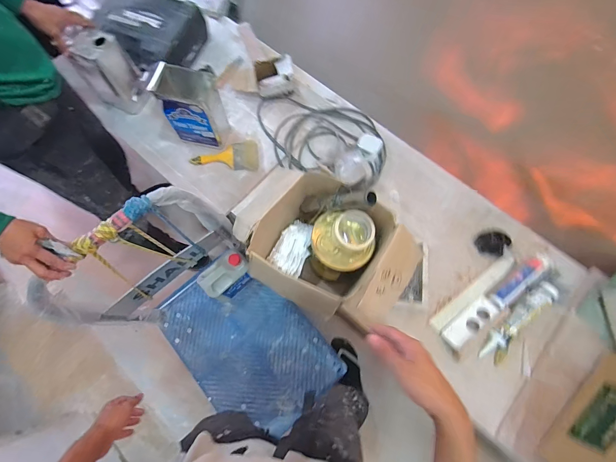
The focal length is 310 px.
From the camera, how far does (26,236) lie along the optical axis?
0.600 meters

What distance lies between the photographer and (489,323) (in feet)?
2.965

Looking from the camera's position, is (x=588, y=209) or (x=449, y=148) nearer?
(x=588, y=209)

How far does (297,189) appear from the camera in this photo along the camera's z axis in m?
0.757

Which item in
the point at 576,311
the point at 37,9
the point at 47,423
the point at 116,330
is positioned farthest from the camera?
the point at 116,330

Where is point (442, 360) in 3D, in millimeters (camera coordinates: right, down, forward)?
(393, 377, 908)

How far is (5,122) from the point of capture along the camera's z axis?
67.0cm

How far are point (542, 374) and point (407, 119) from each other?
993 millimetres

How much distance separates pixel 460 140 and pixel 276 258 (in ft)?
2.641

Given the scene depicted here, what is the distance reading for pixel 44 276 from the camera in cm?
62.4

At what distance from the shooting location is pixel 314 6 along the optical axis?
49.62 inches

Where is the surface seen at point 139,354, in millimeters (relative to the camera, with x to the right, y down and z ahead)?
(-771, 564, 1426)

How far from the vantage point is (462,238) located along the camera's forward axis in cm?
98.8

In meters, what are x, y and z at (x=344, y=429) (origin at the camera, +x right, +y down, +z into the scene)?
(0.082, 0.444, 0.696)

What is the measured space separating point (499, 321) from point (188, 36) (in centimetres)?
135.0

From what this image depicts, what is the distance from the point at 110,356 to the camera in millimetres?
1393

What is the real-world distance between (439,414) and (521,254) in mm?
789

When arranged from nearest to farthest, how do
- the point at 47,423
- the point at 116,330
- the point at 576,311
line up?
1. the point at 576,311
2. the point at 47,423
3. the point at 116,330

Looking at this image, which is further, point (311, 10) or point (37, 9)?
point (311, 10)

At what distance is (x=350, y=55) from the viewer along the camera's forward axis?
4.368ft

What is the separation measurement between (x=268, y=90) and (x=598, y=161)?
968 millimetres

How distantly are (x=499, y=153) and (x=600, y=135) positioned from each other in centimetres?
29.3
